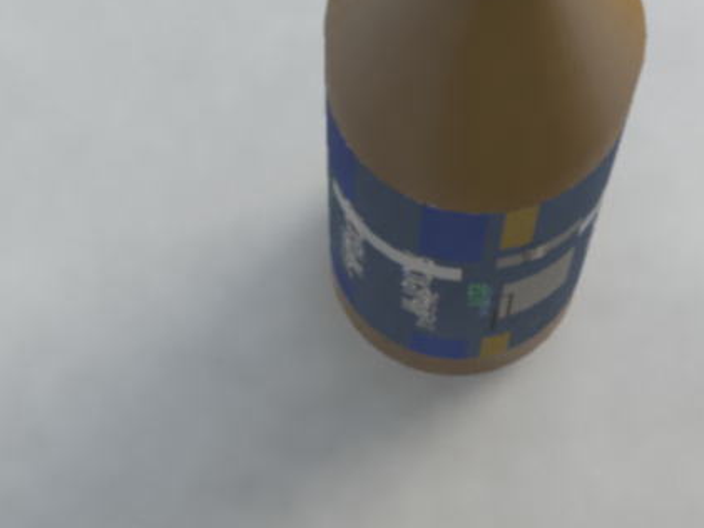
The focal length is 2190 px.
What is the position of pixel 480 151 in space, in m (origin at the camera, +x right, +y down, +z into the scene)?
(0.025, -0.022, 0.427)

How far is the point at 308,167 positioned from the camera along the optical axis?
0.58 metres

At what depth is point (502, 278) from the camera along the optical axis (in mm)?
490

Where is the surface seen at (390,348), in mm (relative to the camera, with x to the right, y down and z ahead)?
(10, 21, 553)

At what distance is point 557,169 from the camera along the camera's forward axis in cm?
43.6

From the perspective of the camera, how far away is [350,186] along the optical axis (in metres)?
0.47

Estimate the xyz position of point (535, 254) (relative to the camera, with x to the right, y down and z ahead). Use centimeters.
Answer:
(4.0, -0.2, 48.2)

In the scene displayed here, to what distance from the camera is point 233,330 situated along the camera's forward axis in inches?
22.20

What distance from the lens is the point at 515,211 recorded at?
451 mm

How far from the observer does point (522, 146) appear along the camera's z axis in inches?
16.80

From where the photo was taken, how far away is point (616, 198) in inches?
22.68

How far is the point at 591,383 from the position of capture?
0.56m
